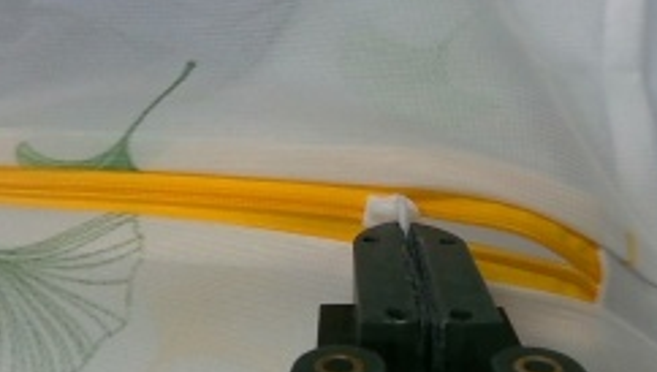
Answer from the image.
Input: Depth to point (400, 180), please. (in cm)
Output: 16.0 cm
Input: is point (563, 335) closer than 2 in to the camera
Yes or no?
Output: no
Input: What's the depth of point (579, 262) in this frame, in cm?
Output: 13.0 cm
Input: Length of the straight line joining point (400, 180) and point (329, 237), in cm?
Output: 2.5 cm
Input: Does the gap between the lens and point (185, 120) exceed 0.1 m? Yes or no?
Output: yes
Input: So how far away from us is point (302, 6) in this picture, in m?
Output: 0.200 m
